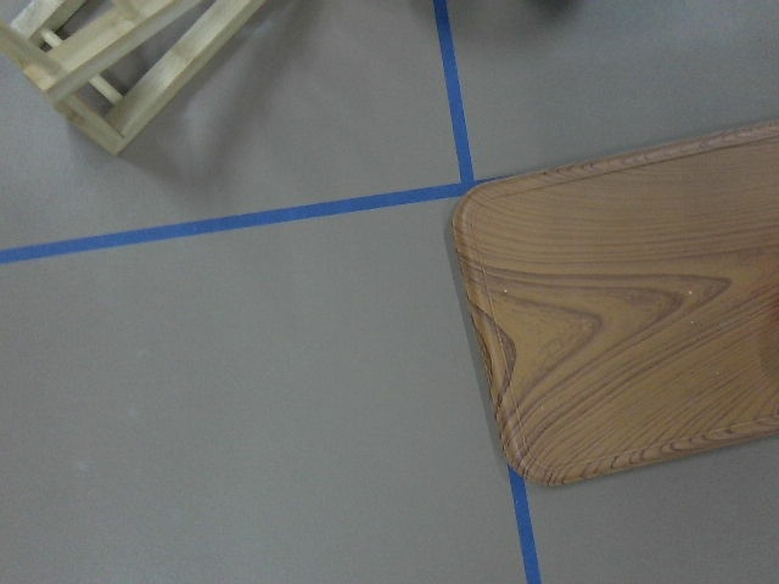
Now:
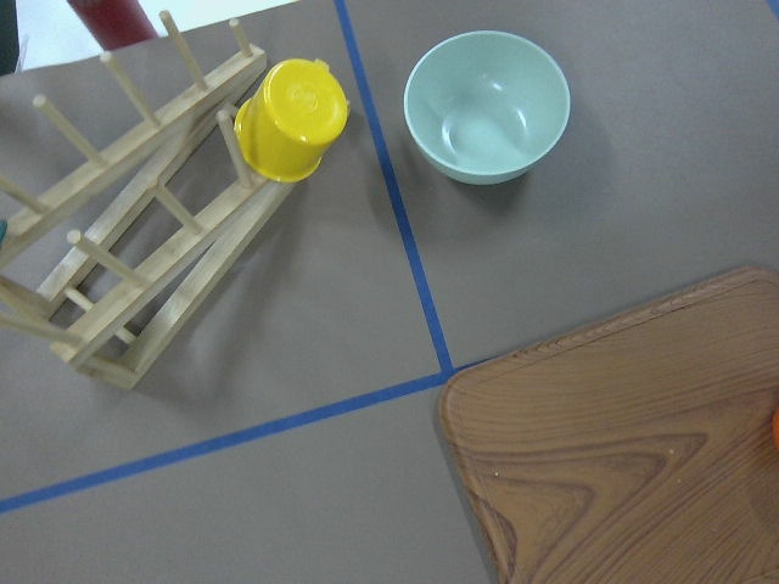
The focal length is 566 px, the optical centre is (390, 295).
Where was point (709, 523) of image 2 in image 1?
[713, 366]
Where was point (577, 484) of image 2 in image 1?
[587, 312]
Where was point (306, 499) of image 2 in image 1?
[300, 294]
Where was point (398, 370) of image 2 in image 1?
[415, 174]
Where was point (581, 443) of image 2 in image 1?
[599, 272]
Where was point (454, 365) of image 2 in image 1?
[476, 177]
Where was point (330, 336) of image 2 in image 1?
[343, 127]
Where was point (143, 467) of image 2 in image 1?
[126, 241]
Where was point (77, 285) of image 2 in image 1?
[56, 28]
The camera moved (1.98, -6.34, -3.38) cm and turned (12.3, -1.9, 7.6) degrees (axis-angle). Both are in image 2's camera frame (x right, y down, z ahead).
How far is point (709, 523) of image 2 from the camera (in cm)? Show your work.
In image 1: (713, 366)
Lens distortion: small
With the camera's turn undone = (713, 366) rotated by (-12.3, 1.9, -7.6) degrees = (769, 449)
Shift in y = 449 - 523 = -74 px
Pixels from centre = 449 - 295 = 154 px
Depth = (focal length * move down - pixels from centre * move ahead) / shift = (566 * (-6.34) - 154 * (-3.38)) / (-74) = (-3588.44 - (-520.52)) / (-74) = -3067.92 / (-74) = 41.5 cm
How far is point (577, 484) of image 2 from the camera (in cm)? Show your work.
In image 1: (587, 312)
Lens distortion: small
With the camera's turn undone = (587, 312) rotated by (-12.3, 1.9, -7.6) degrees = (622, 408)
Shift in y = 408 - 484 = -76 px
Pixels from centre = 408 - 295 = 113 px
Depth = (focal length * move down - pixels from centre * move ahead) / shift = (566 * (-6.34) - 113 * (-3.38)) / (-76) = (-3588.44 - (-381.94)) / (-76) = -3206.5 / (-76) = 42.2 cm
